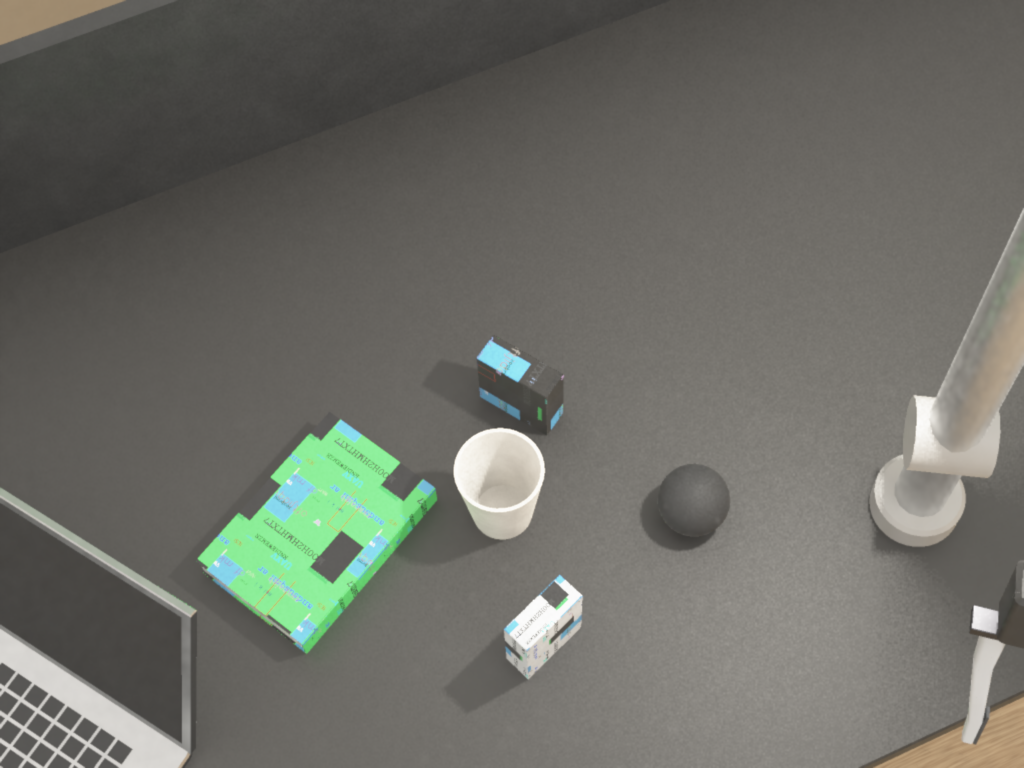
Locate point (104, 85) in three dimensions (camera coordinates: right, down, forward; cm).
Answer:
(-38.1, -27.9, 153.1)

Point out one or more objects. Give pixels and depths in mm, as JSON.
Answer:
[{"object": "cup", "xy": [500, 481], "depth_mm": 1543}]

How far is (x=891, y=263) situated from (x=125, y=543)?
2.623 ft

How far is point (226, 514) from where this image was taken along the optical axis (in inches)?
60.92

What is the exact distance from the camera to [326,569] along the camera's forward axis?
1490 mm

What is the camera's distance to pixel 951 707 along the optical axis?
1450 millimetres

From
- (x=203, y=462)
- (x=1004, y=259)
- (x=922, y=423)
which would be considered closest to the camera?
(x=1004, y=259)

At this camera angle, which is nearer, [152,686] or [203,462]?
[152,686]

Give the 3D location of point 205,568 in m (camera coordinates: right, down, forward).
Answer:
(-0.279, 0.168, 1.493)

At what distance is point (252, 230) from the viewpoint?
5.523 ft

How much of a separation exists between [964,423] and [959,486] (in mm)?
206

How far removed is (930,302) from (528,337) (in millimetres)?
401

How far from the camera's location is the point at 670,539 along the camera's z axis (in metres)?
1.525

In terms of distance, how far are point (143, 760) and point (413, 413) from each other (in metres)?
0.407

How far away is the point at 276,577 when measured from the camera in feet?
4.880

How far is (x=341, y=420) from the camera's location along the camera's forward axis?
5.099 ft

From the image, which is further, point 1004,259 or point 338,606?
point 338,606

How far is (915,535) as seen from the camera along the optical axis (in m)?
1.488
